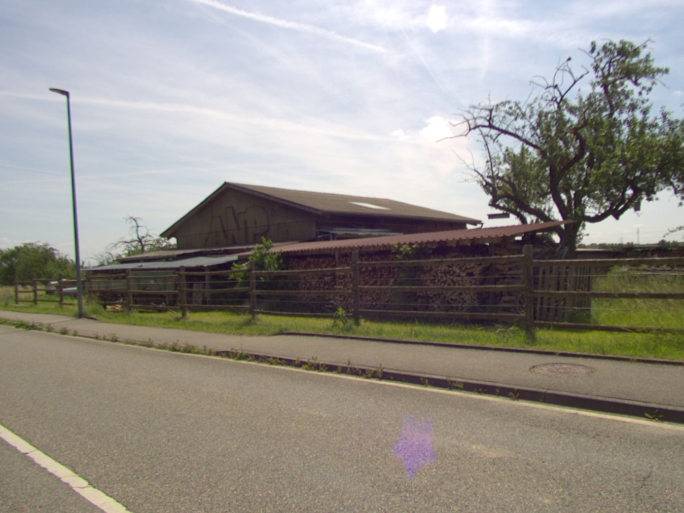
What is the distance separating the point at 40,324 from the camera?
1851 centimetres

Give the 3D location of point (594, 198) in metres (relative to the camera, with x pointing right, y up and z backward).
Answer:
(8.22, 1.83, -16.06)

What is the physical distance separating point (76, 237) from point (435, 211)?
23762 millimetres

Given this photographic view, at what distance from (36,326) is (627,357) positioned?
17.8m

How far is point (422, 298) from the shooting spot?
14176 millimetres

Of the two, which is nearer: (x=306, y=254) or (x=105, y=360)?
(x=105, y=360)

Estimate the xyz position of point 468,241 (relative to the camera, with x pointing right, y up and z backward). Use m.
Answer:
(3.36, 0.40, -13.20)

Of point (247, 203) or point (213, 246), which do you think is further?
point (213, 246)

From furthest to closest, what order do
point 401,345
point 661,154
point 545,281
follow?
point 661,154 > point 545,281 > point 401,345

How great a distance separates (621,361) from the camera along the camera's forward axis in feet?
20.6

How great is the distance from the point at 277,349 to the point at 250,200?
21431mm

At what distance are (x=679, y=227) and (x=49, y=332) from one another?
25.4 metres

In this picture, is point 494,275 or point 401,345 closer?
point 401,345

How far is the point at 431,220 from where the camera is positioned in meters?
30.3

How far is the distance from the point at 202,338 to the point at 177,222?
80.8 feet

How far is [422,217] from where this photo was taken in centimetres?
2977

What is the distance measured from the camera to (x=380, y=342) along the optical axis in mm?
8996

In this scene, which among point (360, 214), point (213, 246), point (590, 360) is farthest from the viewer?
point (213, 246)

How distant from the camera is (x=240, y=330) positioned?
12.6 m

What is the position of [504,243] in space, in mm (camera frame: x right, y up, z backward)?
(4211, 337, -12871)

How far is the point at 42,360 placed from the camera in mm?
10170

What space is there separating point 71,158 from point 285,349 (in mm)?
14531

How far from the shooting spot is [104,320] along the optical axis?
18.1 m
